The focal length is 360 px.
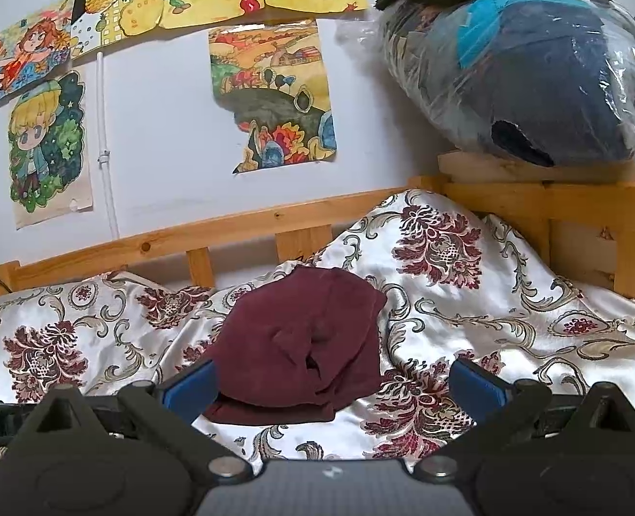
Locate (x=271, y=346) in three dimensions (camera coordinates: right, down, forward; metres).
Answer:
(-0.053, 0.100, 0.402)

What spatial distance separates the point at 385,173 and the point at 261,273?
0.37m

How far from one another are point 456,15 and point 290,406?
2.034ft

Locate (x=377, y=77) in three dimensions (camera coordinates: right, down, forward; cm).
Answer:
(14.0, -43.7, 78.9)

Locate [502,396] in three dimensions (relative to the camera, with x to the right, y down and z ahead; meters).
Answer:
(0.051, 0.038, 0.085)

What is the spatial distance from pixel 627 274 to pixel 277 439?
0.45 meters

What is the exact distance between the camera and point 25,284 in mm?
648

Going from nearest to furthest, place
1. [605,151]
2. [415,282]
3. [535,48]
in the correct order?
[605,151], [535,48], [415,282]

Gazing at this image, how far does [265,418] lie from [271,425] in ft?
0.03

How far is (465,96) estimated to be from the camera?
482mm

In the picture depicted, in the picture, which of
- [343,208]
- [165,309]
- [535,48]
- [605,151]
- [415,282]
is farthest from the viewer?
[343,208]

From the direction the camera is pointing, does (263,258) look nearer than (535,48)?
No

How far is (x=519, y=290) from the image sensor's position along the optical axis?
1.465ft

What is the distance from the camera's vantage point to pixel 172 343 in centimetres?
51.0

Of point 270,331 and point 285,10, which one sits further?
point 285,10

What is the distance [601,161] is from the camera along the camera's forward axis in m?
0.29

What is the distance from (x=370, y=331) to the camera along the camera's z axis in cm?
42.1

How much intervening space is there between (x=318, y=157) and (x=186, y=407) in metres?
0.75

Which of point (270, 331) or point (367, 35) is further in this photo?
point (367, 35)

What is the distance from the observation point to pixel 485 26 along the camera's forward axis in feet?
1.36

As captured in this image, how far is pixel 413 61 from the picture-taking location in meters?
0.58

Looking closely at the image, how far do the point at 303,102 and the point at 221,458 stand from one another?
81.7cm

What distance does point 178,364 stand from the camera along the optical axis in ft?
1.57
